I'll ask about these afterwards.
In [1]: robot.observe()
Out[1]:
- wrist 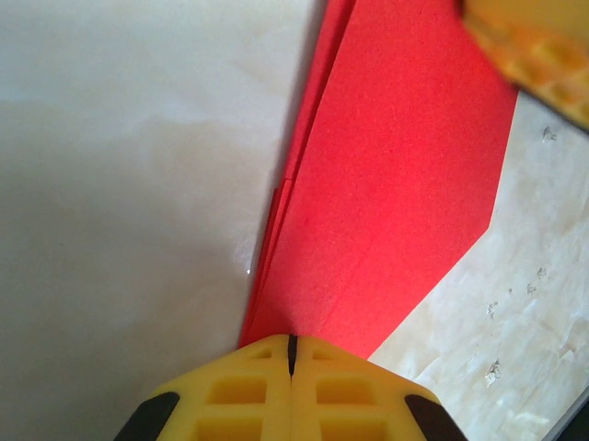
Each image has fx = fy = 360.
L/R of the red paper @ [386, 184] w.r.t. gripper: Right.
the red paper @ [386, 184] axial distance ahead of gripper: 2.2 centimeters.
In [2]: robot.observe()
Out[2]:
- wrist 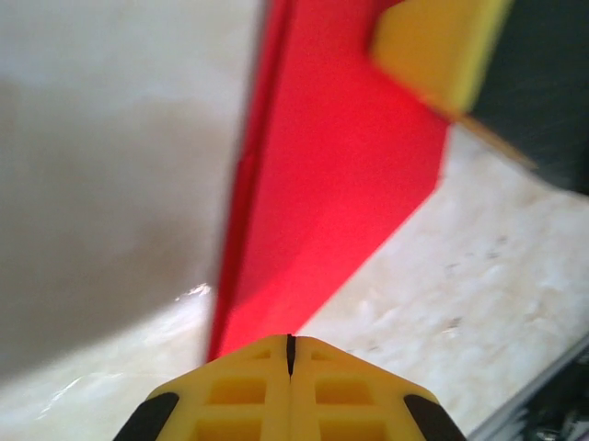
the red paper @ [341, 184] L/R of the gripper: Right.
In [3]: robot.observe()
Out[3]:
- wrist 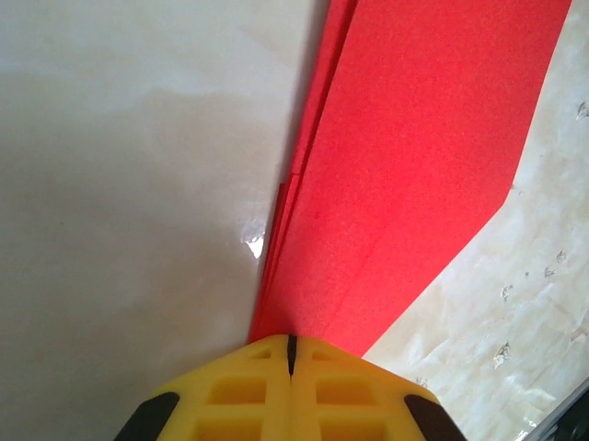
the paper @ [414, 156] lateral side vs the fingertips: Right.
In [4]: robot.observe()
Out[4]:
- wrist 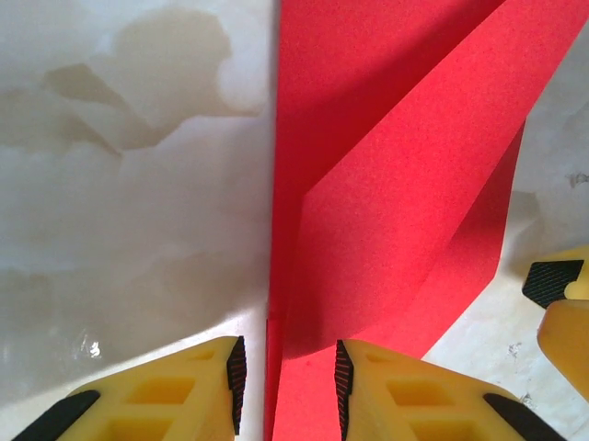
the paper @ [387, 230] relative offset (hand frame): 2.6 centimeters right, 2.6 centimeters up, 2.0 centimeters forward.
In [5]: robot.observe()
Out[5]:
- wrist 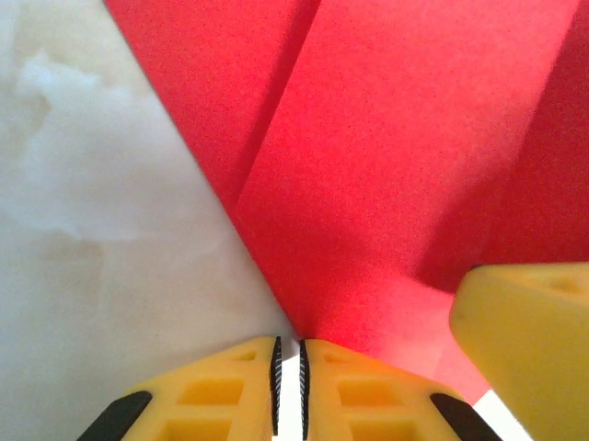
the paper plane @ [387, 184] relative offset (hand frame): 2.1 centimeters right, 4.4 centimeters up, 0.9 centimeters forward.
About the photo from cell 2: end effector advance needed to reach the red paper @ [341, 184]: 5.1 centimeters.
